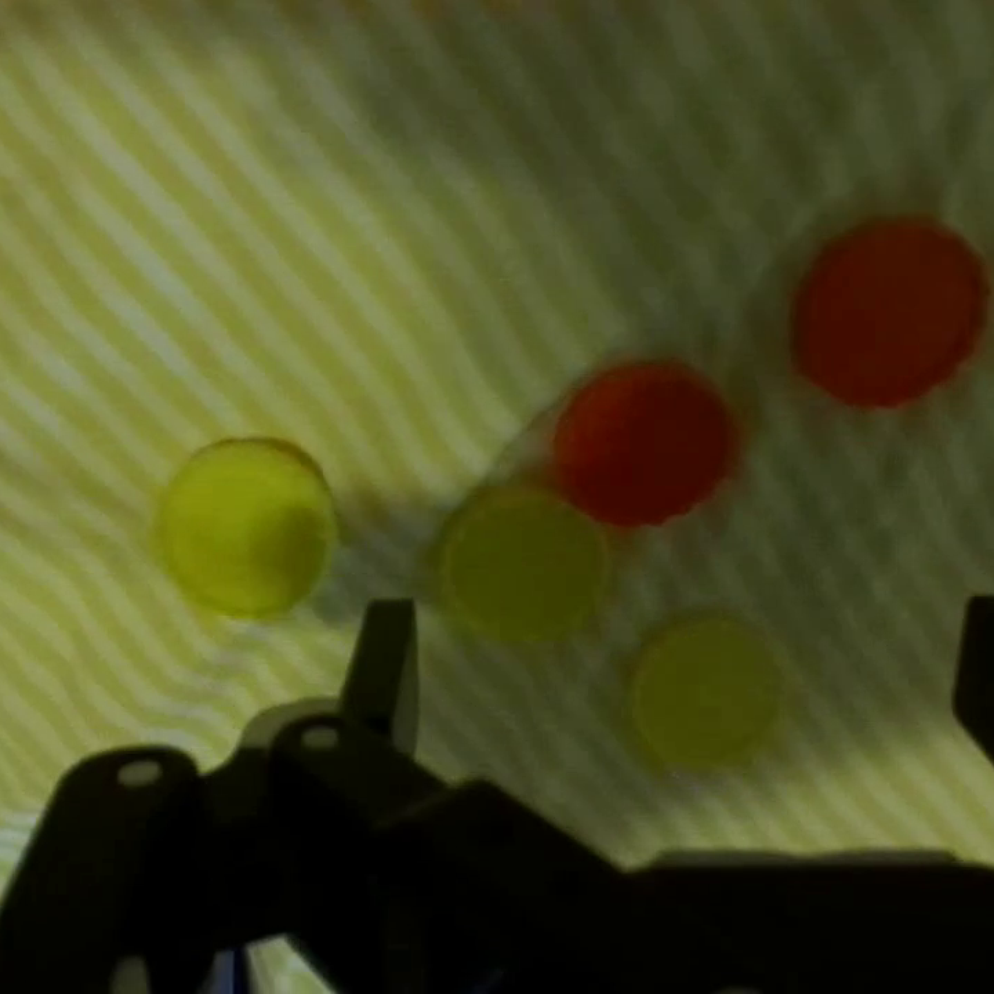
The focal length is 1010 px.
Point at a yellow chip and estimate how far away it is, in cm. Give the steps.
Pixel: (245, 515)
Endpoints: (156, 528), (336, 528)
Size in pixels = 336 - 156 = 180 px
Real size ≈ 3.2 cm
Distance from the camera = focal length · real size / size in pixels = 1010 · 3.2 / 180 = 18.0 cm
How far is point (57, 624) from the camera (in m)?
0.193
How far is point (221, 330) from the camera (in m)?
0.171
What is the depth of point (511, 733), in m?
0.205
